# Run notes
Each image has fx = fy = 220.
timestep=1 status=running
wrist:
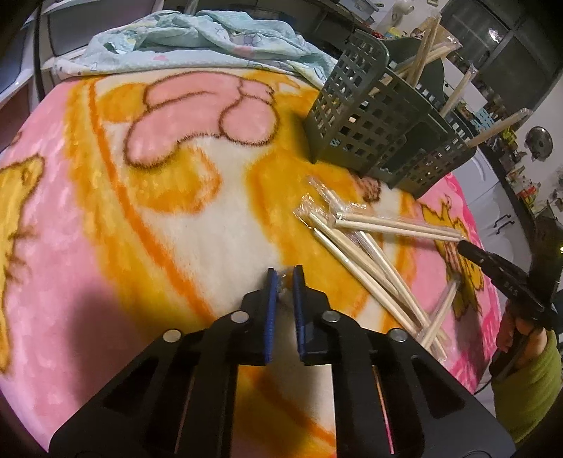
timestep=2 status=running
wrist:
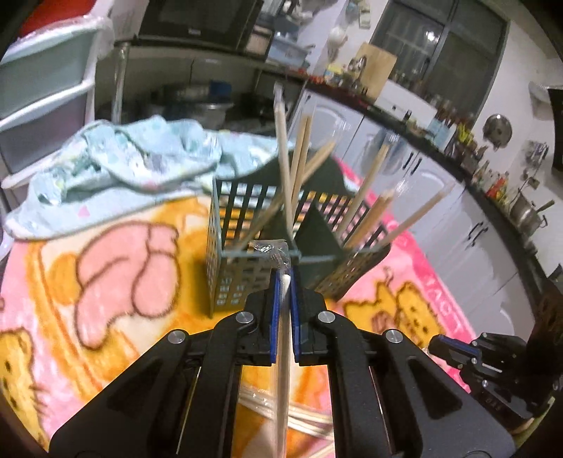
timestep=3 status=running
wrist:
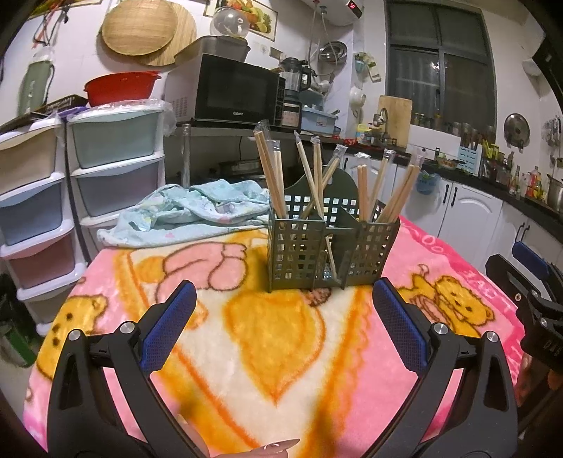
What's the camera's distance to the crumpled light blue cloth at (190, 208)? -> Approx. 17.1 in.
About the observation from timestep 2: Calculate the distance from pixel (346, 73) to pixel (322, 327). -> Approx. 72.0 in.
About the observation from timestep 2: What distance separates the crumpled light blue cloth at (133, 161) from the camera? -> Approx. 11.6 in.
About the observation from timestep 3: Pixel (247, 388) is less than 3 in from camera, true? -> No.
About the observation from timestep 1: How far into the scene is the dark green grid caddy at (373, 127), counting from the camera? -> Approx. 6.2 in.
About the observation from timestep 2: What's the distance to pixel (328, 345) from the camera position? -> Approx. 2.6 in.
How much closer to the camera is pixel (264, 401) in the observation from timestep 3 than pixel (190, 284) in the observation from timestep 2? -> 3.1 in.
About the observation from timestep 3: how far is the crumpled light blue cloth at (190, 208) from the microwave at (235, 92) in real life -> Approx. 21.4 in.
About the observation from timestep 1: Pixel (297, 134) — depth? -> Approx. 7.9 in.
